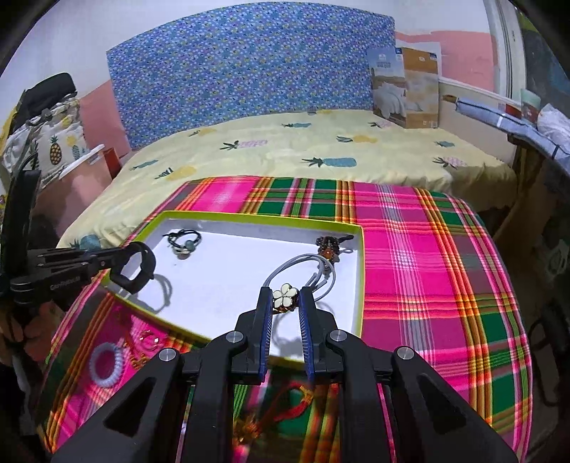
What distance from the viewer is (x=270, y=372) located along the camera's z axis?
0.499 feet

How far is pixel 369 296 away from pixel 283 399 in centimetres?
12.4

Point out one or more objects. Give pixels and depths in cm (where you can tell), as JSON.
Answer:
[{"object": "lilac coil hair tie", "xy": [106, 365]}, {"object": "white flower hair tie", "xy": [285, 296]}, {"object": "teal bead", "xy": [188, 243], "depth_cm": 26.3}, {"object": "cardboard box", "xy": [404, 93], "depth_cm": 89.6}]

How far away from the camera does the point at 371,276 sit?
21.4 cm

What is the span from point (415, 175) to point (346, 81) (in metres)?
1.065

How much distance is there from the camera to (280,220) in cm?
25.4

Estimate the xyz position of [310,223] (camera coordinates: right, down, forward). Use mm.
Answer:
(30, -17, 244)

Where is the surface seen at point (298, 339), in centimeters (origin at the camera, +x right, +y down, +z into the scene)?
(1.2, 8.5, 17.1)

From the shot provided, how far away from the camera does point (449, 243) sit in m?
0.231

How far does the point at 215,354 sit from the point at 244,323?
0.023 m

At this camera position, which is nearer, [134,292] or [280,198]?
[134,292]

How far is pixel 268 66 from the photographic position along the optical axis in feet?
3.404

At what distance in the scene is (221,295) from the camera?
0.697 ft

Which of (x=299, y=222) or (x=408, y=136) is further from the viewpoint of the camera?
(x=408, y=136)

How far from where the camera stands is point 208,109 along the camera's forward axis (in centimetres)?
115.6

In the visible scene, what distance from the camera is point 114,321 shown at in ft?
0.611

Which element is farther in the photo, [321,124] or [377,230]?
[321,124]

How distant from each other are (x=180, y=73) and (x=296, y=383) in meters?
1.533
